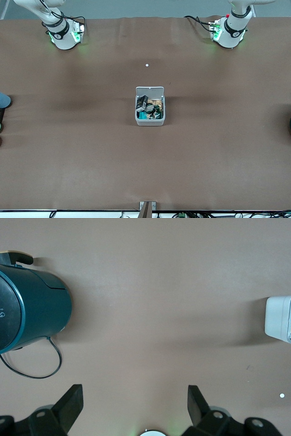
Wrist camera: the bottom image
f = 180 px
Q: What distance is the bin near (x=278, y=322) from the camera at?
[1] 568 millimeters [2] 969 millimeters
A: [1] 568 millimeters
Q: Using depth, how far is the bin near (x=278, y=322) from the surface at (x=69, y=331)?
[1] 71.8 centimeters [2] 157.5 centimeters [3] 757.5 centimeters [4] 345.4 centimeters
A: [1] 71.8 centimeters
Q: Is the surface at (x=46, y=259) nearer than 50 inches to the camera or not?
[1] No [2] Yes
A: [2] Yes
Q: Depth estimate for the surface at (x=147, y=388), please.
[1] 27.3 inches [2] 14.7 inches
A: [1] 27.3 inches
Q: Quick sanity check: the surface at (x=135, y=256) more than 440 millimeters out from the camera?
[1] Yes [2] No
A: [1] Yes
